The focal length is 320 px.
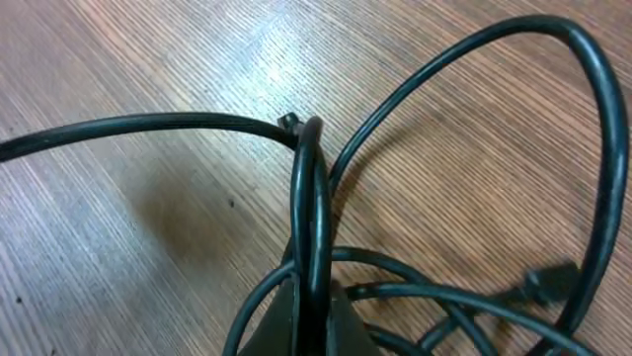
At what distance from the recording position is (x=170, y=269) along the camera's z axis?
0.543ft

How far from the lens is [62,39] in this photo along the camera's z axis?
8.40 inches

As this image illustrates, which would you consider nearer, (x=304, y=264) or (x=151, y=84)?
(x=304, y=264)

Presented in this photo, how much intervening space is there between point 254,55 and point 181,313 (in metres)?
0.144

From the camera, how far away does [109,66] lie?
20.2cm

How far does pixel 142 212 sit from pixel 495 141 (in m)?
0.186

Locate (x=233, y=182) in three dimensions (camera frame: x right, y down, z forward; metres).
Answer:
(-0.042, 0.003, 0.170)

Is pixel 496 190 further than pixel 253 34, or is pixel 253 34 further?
pixel 253 34

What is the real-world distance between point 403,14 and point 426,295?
14.4cm

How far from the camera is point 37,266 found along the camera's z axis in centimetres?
18.0

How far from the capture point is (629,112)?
0.145 meters

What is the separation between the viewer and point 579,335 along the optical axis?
13.0cm

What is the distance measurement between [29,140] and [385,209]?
0.135 metres

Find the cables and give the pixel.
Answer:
(314, 199)

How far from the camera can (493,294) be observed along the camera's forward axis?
5.43 inches

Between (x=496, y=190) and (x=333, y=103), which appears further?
(x=333, y=103)

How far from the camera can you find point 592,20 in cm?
15.6

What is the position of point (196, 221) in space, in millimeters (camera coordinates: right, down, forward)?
(-62, 23, 169)
